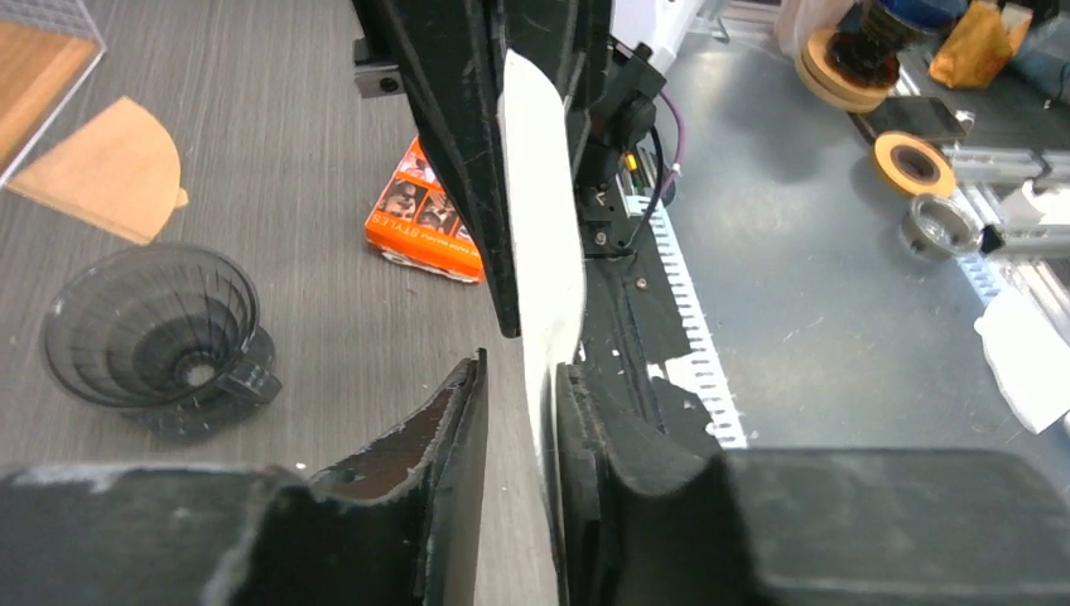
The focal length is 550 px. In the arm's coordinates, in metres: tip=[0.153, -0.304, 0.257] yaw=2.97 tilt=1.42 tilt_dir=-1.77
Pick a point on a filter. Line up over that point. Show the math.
Filter: pixel (158, 341)
Going straight down, the gripper lands at: (462, 526)
Error right in the picture ≈ -0.204 m
Error up in the picture ≈ 0.100 m
Picture right, in the arm's axes = (cos(yaw), sin(yaw)) = (cos(2.97), sin(2.97)) = (-0.985, 0.171)
Picture up, in the arm's axes = (-sin(yaw), cos(yaw)) = (-0.171, -0.985)
Move = error right × picture right + error up × picture up = -0.204 × (-0.985, 0.171) + 0.100 × (-0.171, -0.985) = (0.184, -0.133) m
New position = tip + move = (0.153, -0.304) + (0.184, -0.133) = (0.337, -0.437) m
Distance to move = √(0.184² + (-0.133)²) = 0.227 m
Already lined up (within 0.02 m)? 0.227 ≥ 0.02, so no
